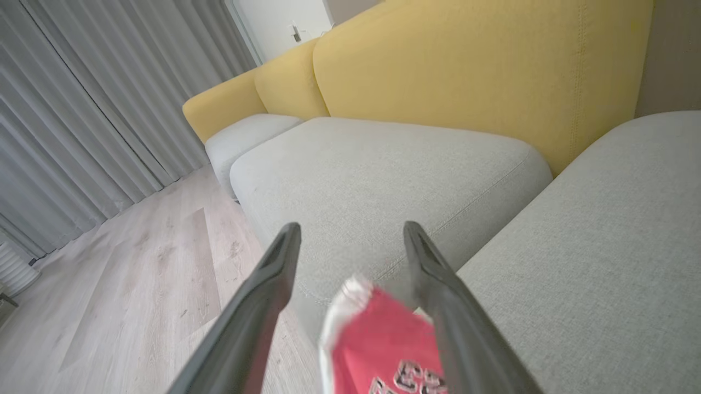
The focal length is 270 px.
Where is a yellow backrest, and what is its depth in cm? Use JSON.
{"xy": [519, 69], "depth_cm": 52.4}
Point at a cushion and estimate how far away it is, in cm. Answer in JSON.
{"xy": [349, 177], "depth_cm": 61.4}
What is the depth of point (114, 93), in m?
2.406
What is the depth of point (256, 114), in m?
2.270
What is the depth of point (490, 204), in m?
0.460
